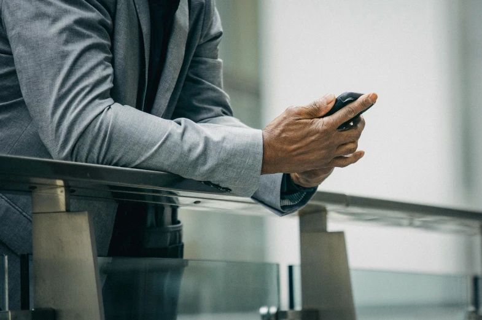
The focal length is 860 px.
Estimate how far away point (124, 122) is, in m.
1.14
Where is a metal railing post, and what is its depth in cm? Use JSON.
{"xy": [324, 267], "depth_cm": 145.7}
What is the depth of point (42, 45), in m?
1.14
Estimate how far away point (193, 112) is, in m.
1.51
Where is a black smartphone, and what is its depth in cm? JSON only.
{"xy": [344, 103], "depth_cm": 124.2}
